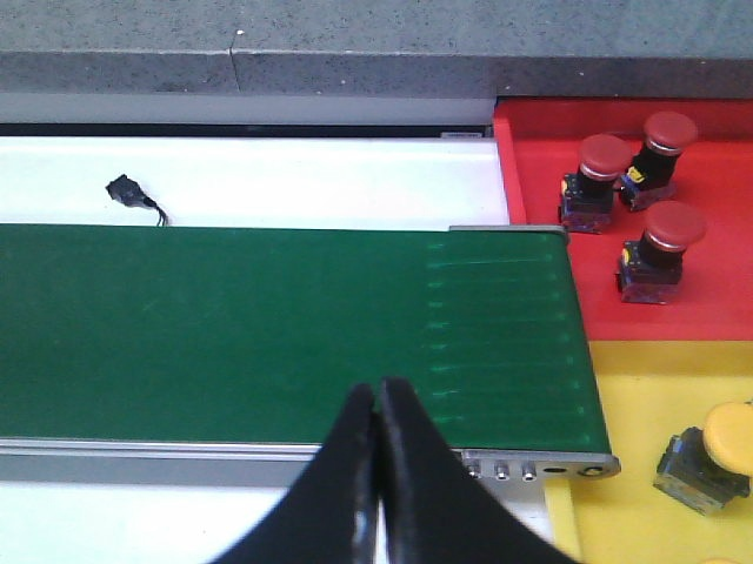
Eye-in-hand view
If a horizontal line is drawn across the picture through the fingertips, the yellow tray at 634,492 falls below it.
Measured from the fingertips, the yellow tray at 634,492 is 297 mm away.
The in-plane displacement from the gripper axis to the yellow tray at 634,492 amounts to 152 mm right and 177 mm down.
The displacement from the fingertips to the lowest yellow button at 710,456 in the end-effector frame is 166 mm right, 122 mm down and 147 mm forward.
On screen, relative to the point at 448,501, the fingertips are higher.
